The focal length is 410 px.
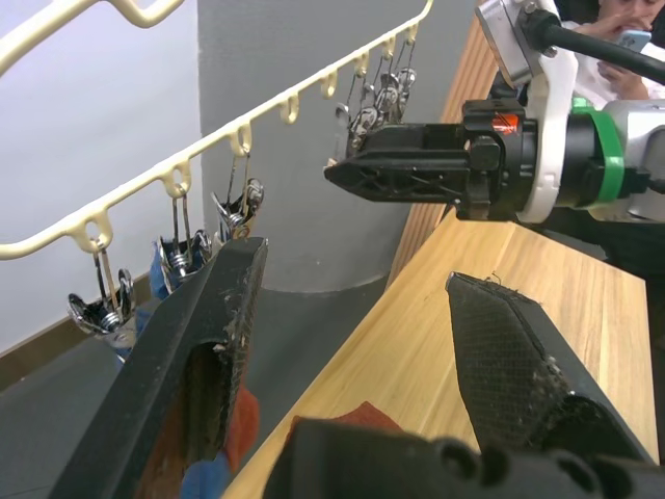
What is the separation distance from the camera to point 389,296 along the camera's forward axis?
461 mm

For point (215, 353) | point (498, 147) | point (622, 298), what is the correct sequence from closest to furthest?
point (215, 353), point (498, 147), point (622, 298)

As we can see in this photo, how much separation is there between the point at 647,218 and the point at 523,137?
7.8 cm

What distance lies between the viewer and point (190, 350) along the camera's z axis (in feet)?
0.205

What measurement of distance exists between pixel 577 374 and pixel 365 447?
3.8 cm

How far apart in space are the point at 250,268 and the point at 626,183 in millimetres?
204

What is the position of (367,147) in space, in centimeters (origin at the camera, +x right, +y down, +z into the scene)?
(2.0, -5.5, 22.2)

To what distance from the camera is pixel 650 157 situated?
0.191m

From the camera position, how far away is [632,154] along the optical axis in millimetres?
194

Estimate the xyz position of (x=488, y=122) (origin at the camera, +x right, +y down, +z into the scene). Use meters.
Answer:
(0.078, -0.063, 0.201)

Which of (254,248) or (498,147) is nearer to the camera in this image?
(254,248)

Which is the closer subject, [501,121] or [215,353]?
[215,353]

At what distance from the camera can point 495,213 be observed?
0.213 m

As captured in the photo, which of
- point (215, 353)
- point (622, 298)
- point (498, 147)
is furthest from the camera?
point (622, 298)

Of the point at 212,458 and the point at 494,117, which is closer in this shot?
the point at 212,458

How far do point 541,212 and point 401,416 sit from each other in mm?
216

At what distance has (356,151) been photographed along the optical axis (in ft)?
0.714

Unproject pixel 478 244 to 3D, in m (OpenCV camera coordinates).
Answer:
(0.204, -0.005, 0.563)

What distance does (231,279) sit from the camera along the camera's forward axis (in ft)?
0.248

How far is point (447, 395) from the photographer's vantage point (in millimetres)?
367

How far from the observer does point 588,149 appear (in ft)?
0.640

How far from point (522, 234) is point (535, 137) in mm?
436

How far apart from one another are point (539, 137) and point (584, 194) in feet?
0.125
